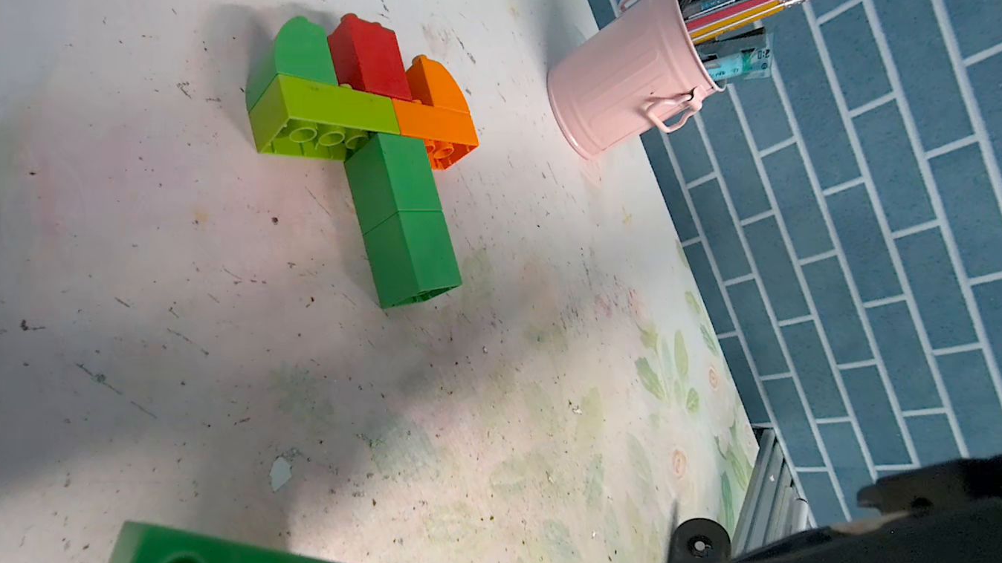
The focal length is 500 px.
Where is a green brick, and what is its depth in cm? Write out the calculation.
Location: (297, 57)
Opposite edges: (253, 69), (329, 47)
Size in the image = sqrt((329 - 253)^2 + (69 - 47)^2) = 79 px
Real size: about 3.6 cm
Depth = focal length * real size / size in the image = 500 * 3.6 / 79 = 22.8 cm
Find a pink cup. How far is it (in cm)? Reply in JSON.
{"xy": [634, 79], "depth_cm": 40.6}
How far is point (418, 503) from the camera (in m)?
0.253
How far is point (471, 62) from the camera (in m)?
0.379
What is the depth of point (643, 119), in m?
0.430
